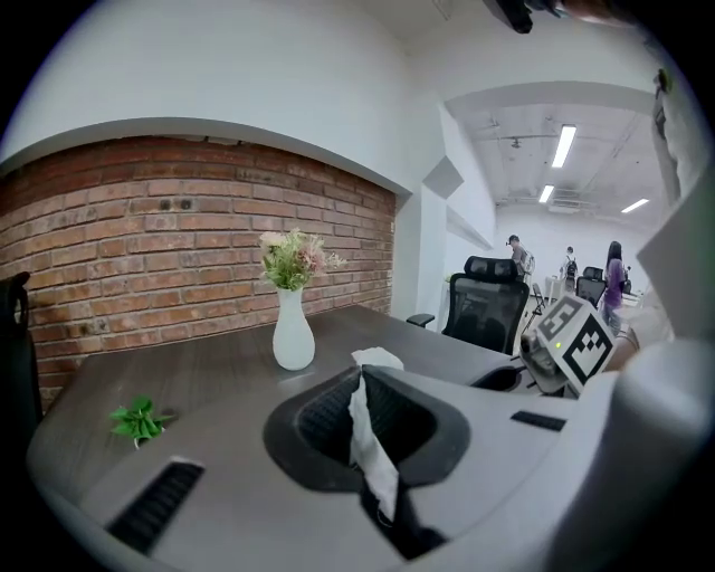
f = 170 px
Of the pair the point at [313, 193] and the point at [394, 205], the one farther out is the point at [394, 205].
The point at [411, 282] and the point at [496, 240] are 495cm apart.
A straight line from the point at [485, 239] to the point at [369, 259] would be 319cm long.
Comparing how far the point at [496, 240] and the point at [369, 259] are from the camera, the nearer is the point at [369, 259].
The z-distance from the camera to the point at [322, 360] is 42cm.
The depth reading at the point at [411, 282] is 103cm.
